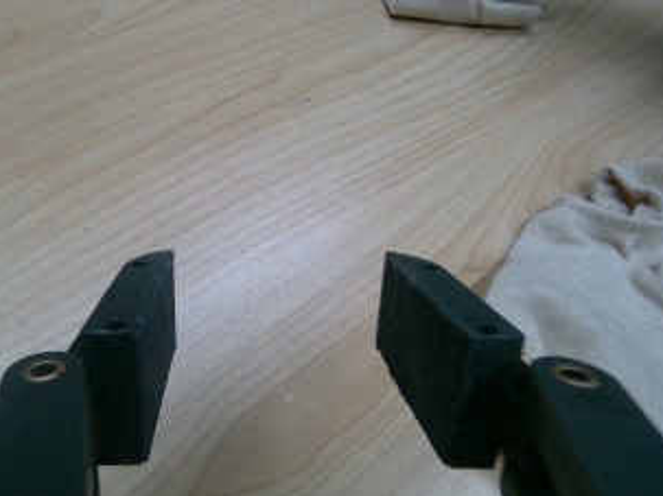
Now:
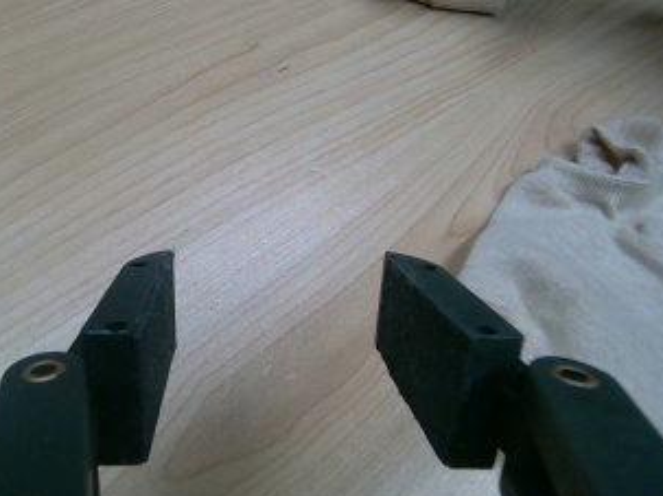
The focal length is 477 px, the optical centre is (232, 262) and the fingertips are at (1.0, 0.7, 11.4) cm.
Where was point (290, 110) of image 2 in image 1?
[312, 141]
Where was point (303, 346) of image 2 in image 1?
[324, 376]
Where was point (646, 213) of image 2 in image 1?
[661, 254]
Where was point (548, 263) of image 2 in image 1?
[566, 302]
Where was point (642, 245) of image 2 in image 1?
[657, 287]
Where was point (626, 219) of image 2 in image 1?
[642, 260]
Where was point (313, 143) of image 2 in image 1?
[335, 174]
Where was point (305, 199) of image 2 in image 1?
[327, 230]
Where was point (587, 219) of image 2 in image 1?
[603, 258]
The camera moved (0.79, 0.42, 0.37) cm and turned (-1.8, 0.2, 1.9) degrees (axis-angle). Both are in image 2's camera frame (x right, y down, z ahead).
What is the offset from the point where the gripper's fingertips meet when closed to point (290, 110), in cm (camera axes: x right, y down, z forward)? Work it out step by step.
In image 1: (312, 141)
Lens distortion: small
Corrected for the turn = (312, 141) rotated by (1.8, -0.2, -1.9) degrees = (307, 122)
Disparity in x = 307 - 290 = 17 px
Pixels from centre = 307 - 232 = 75 px
Depth = (focal length × move right - pixels from centre × move ahead) / disparity = (477 × 0.79 - 75 × 0.37) / 17 = (376.83 - 27.75) / 17 = 349.08 / 17 = 20.5 cm
Right of the camera = (x - centre x) × depth / focal length = (290 - 232) × 20.5 / 477 = 2.5 cm
Down from the camera = (y - centre y) × depth / focal length = (110 - 262) × 20.5 / 477 = -6.5 cm
From the fingertips = (right, down, depth) - fingertips = (2.5, -6.5, 20.5) - (1.0, 0.7, 11.4) = (1.5, -7.2, 9.1) cm
Between the fingers? no
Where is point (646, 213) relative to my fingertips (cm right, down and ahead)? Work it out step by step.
In image 1: (661, 254)
Lens distortion: small
Corrected for the turn = (661, 254) rotated by (1.8, -0.2, -1.9) degrees = (658, 225)
Disparity in x = 658 - 646 = 12 px
Pixels from centre = 658 - 232 = 426 px
Depth = (focal length × move right - pixels from centre × move ahead) / disparity = (477 × 0.79 - 426 × 0.37) / 12 = (376.83 - 157.62) / 12 = 219.21 / 12 = 18.3 cm
Right of the camera ≈ 16.1 cm
Down from the camera ≈ -1.9 cm
From the fingertips = (right, down, depth) - fingertips = (16.1, -1.9, 18.3) - (1.0, 0.7, 11.4) = (15.1, -2.6, 6.9) cm
Between the fingers? no
